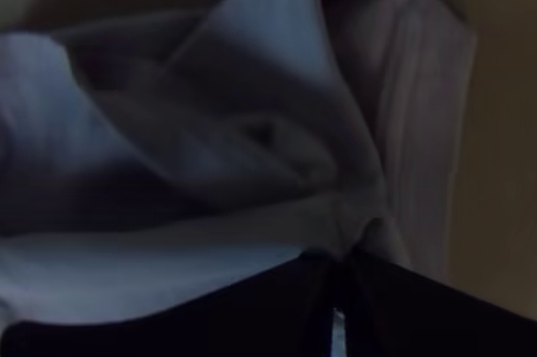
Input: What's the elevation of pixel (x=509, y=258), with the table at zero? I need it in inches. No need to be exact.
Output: ~0 inches.
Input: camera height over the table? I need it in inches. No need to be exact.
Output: ~6 inches.
